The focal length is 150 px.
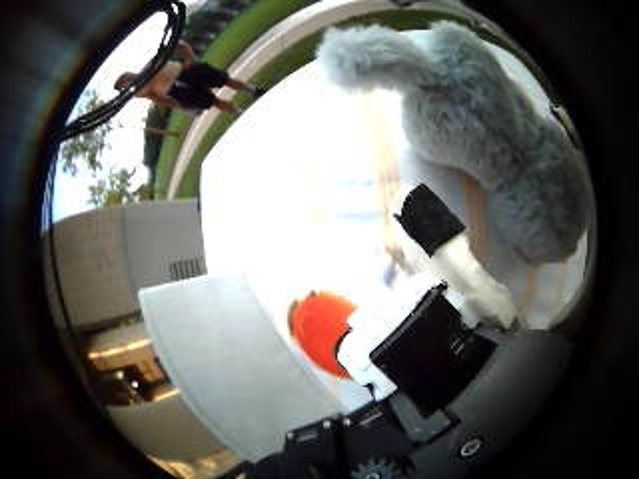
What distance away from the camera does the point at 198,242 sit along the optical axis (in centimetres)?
110.8

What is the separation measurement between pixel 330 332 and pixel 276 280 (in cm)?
12.8

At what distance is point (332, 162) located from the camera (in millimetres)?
124

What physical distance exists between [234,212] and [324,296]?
0.22 meters

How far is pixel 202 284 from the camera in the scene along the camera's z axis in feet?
0.51

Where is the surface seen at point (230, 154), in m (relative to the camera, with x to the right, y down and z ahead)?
(-0.157, -0.145, 0.225)

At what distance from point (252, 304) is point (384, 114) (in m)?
0.26

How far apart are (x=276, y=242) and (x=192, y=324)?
139mm

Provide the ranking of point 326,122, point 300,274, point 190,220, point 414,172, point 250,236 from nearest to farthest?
1. point 414,172
2. point 326,122
3. point 300,274
4. point 250,236
5. point 190,220

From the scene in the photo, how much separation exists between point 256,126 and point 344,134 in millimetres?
148

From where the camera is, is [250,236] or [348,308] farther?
[250,236]

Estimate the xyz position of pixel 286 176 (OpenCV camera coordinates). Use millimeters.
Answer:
(-35, -64, 155)

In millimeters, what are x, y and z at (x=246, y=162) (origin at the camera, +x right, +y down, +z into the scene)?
(-107, -108, 197)

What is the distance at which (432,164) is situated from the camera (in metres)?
0.08

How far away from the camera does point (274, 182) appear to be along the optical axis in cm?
16.6

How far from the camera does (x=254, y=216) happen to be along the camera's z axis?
0.19 m

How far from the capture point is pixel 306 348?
78 millimetres

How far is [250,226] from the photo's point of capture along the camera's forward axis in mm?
202

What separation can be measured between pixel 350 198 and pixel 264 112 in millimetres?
183

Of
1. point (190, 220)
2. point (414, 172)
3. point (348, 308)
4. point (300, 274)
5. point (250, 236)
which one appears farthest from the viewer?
point (190, 220)

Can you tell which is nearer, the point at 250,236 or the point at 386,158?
the point at 386,158

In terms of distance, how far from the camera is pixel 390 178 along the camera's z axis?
0.10 meters

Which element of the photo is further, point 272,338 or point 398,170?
point 272,338
